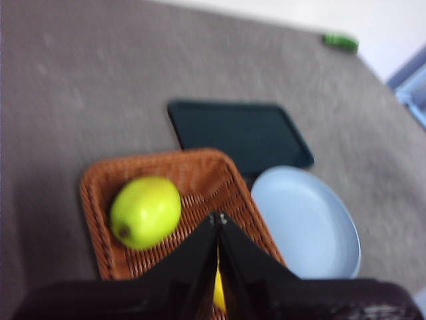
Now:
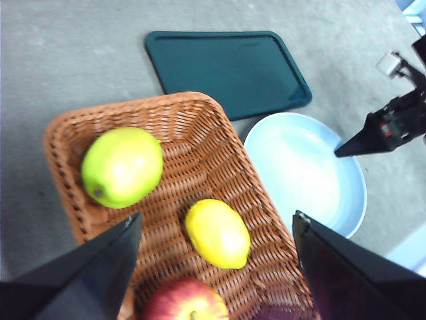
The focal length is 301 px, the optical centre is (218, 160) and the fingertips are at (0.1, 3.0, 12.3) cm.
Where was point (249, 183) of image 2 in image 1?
[258, 234]
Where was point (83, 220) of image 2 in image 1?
[108, 256]
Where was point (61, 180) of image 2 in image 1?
[93, 220]
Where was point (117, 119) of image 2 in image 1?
[143, 169]
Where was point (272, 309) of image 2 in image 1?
out of view
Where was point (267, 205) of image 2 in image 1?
[275, 253]
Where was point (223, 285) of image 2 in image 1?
out of view
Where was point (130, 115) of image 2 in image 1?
[154, 167]
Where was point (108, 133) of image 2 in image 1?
[135, 181]
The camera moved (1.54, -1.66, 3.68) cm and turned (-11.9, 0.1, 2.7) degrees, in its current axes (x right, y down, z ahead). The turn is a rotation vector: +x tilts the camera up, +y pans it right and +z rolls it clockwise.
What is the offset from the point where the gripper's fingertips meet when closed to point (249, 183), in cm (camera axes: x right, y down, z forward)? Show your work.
Match in image 1: (258, 234)
Lens distortion: small
Without the rotation = (258, 234) rotated by (11.9, -0.1, -2.7) degrees = (258, 168)
Disparity in y = 168 - 183 = -15 px
Pixels from centre = 168 - 160 = 8 px
Depth = (focal length × move down - pixels from centre × move ahead) / disparity = (301 × (-1.66) - 8 × 3.68) / (-15) = (-499.66 - 29.44) / (-15) = -529.1 / (-15) = 35.3 cm
Right of the camera = (x - centre x) × depth / focal length = (249 - 218) × 35.3 / 301 = 3.6 cm
Down from the camera = (y - centre y) × depth / focal length = (183 - 160) × 35.3 / 301 = 2.7 cm
From the fingertips = (right, down, depth) - fingertips = (3.6, 2.7, 35.3) - (0.1, 3.0, 12.3) = (3.5, -0.3, 23.0) cm
If I closed now, would that point be between the fingertips? no
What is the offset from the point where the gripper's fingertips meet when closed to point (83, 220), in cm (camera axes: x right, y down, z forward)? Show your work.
Match in image 1: (108, 256)
Lens distortion: small
Without the rotation = (108, 256) rotated by (11.9, -0.1, -2.7) degrees = (115, 195)
Disparity in x = 115 - 83 = 32 px
Pixels from centre = 115 - 218 = -103 px
Depth = (focal length × move right - pixels from centre × move ahead) / disparity = (301 × 1.54 - (-103) × 3.68) / 32 = (463.54 - (-379.04)) / 32 = 842.58 / 32 = 26.3 cm
Right of the camera ≈ -11.6 cm
Down from the camera ≈ 5.2 cm
From the fingertips = (right, down, depth) - fingertips = (-11.6, 5.2, 26.3) - (0.1, 3.0, 12.3) = (-11.7, 2.2, 14.0) cm
If I closed now, would that point be between the fingertips? no
